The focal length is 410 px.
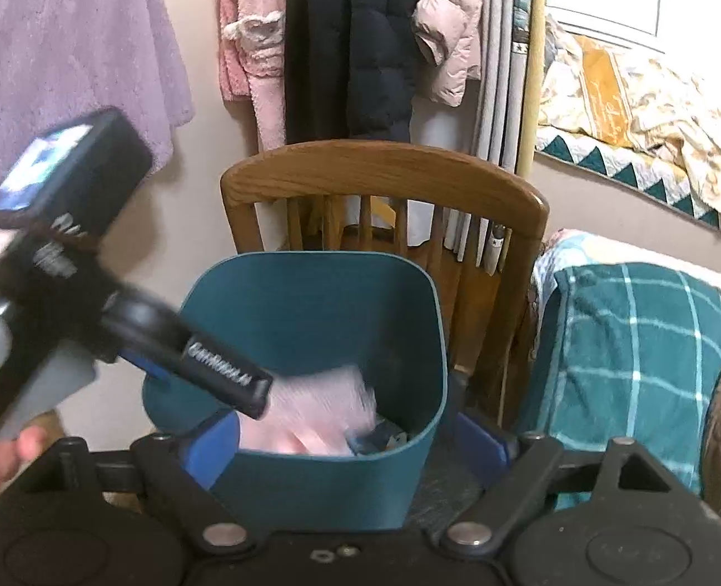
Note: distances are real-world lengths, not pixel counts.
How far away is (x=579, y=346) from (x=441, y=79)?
2.564ft

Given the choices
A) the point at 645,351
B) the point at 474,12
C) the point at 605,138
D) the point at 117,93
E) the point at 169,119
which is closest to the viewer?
the point at 645,351

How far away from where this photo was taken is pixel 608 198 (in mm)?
1298

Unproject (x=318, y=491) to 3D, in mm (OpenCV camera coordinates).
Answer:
(-29, 138, 264)

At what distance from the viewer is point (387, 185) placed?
1.795 ft

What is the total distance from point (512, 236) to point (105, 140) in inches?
18.76

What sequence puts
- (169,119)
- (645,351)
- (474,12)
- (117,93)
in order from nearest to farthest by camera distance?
1. (645,351)
2. (117,93)
3. (169,119)
4. (474,12)

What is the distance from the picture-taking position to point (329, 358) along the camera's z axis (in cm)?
48.5

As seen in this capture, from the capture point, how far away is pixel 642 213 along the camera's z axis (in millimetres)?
1279

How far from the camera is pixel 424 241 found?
1.576 metres

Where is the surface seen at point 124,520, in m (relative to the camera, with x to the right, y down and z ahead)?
(-0.038, 0.036, 0.051)

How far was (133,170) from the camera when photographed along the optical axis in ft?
0.489

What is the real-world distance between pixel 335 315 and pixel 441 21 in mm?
765

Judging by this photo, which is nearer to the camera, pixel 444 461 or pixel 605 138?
pixel 444 461

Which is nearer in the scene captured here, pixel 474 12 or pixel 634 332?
pixel 634 332

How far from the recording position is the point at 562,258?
789 millimetres

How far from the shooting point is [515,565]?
0.046 metres

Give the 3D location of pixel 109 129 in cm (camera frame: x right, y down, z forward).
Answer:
(-9.7, -6.5, 13.1)

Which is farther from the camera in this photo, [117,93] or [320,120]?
[320,120]

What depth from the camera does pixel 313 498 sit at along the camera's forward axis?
27.4cm

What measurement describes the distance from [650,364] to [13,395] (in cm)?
59.2

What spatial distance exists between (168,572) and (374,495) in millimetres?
258

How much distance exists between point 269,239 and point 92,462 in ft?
4.733
